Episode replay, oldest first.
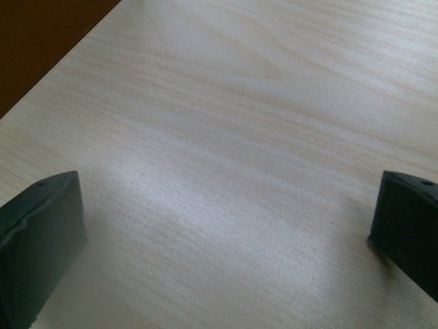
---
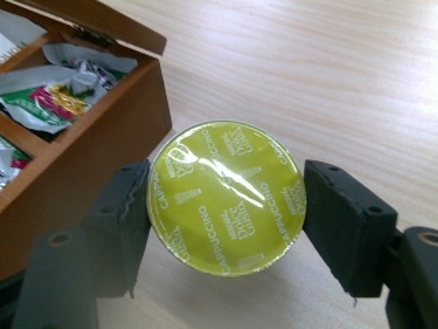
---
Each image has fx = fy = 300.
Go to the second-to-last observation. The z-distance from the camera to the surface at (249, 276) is 91 mm.
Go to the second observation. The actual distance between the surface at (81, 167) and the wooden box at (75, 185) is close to 9 mm.
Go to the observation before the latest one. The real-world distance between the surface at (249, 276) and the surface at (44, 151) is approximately 85 mm.
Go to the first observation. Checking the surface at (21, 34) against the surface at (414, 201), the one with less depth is the surface at (414, 201).
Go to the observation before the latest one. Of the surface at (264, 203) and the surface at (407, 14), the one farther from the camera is the surface at (407, 14).
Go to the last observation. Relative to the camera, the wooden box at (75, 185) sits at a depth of 126 mm.
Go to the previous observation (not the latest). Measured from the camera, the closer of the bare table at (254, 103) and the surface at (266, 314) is the surface at (266, 314).
